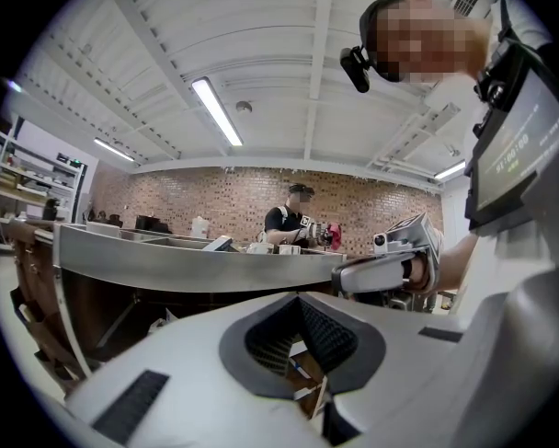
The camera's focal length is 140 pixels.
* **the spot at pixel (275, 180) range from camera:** 2.33 m
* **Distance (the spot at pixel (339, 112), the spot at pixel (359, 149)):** 0.83 m
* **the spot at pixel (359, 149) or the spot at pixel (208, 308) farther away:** The spot at pixel (359, 149)
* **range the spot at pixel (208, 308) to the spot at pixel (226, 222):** 1.90 m
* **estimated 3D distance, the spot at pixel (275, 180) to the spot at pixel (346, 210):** 1.30 m
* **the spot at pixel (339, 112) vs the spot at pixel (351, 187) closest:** The spot at pixel (339, 112)
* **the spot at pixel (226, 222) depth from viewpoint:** 2.28 m
